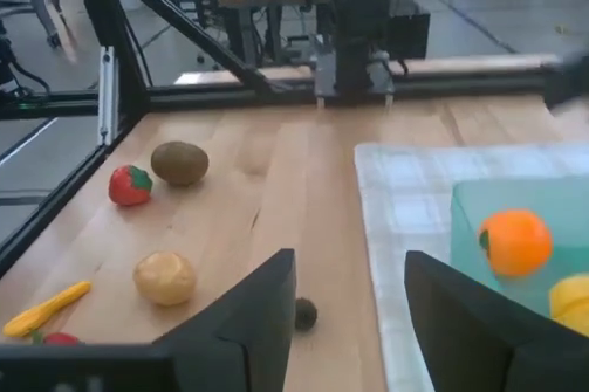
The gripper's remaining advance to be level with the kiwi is thirty-two centimetres.
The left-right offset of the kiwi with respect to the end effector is seventeen centimetres to the left.
